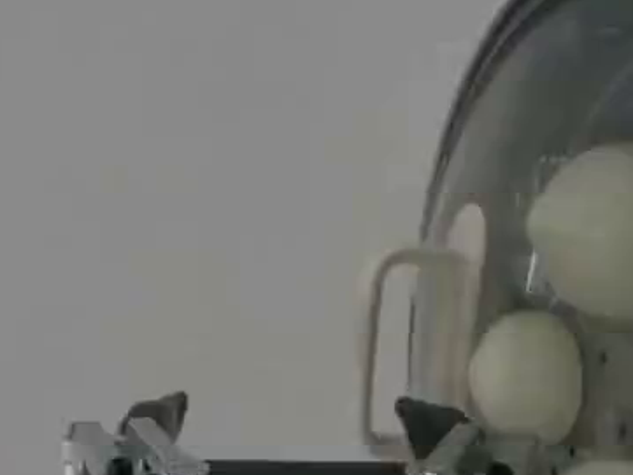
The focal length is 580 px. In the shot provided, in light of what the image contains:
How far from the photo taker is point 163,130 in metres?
0.59

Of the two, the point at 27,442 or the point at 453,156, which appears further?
the point at 27,442

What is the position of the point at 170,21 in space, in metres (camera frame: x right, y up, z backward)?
(-0.143, 0.210, -0.563)

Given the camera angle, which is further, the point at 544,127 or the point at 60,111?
the point at 60,111

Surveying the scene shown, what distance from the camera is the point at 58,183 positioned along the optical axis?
57.9cm

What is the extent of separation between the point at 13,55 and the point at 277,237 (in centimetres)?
32.3

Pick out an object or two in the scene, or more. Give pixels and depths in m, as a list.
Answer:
- lid (532,100): 0.296 m

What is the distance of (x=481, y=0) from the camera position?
58.8cm

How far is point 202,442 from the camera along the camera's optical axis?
0.61 m

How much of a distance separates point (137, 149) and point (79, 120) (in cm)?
6.4

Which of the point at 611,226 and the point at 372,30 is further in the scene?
the point at 372,30

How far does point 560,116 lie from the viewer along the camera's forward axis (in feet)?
0.95

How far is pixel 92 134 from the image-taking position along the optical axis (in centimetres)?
57.6

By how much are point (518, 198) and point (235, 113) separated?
1.117 ft

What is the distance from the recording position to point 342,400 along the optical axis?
0.62 metres

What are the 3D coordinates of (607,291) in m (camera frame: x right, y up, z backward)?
(0.125, -0.024, -0.260)

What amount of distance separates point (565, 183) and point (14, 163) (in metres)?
0.52

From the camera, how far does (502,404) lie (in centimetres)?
31.9
